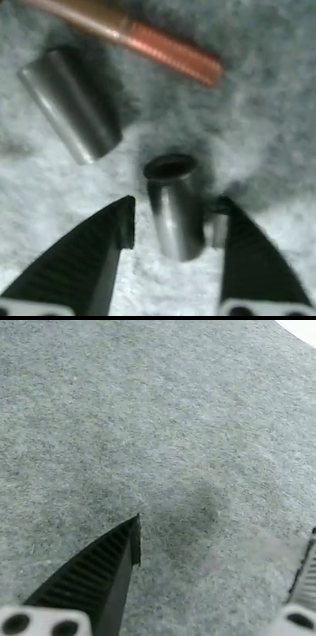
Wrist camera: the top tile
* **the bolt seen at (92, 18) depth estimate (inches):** 3.0
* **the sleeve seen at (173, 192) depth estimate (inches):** 3.6
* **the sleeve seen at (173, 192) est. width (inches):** 0.6
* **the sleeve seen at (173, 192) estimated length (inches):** 1.3
